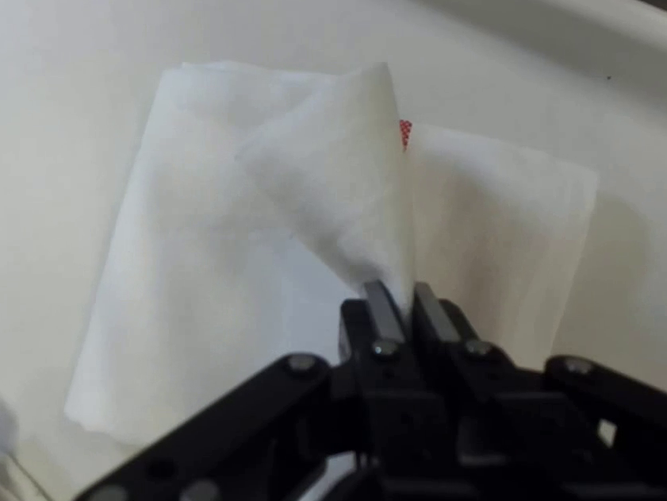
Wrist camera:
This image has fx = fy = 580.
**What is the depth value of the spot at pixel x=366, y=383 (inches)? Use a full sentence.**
From the viewpoint of this photo, the spot at pixel x=366, y=383 is 4.6 inches away.

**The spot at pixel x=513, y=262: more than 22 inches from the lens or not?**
No.

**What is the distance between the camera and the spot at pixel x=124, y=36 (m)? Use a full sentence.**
The spot at pixel x=124, y=36 sits 0.250 meters from the camera.

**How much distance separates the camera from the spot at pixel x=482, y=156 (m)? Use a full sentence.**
From where the picture was taken, the spot at pixel x=482, y=156 is about 0.234 meters away.

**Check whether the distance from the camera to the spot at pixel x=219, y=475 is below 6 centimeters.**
No.

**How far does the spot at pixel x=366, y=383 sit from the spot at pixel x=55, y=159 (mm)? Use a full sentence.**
In the real scene, the spot at pixel x=55, y=159 and the spot at pixel x=366, y=383 are separated by 195 millimeters, point to point.

